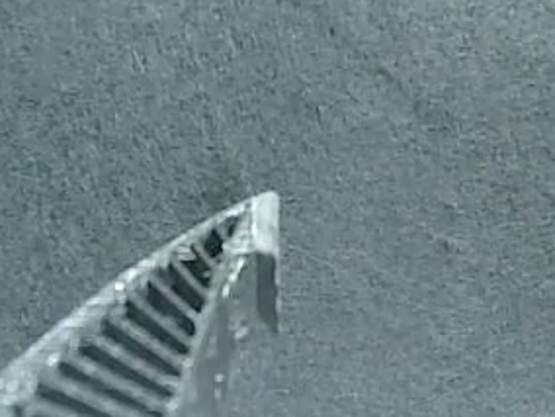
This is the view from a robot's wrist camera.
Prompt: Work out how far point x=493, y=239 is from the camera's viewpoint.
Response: 7.4 inches

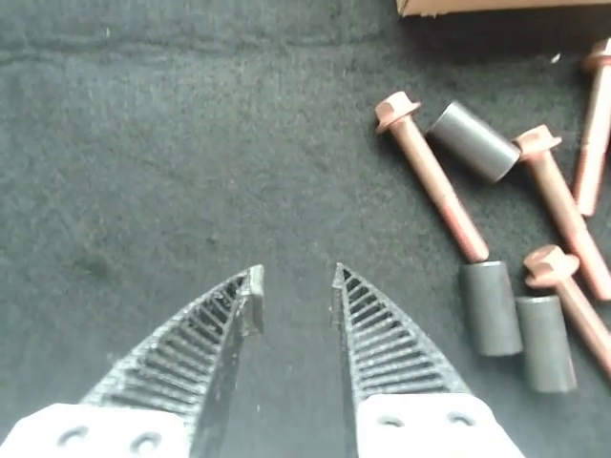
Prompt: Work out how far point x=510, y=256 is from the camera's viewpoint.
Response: 7.0 inches

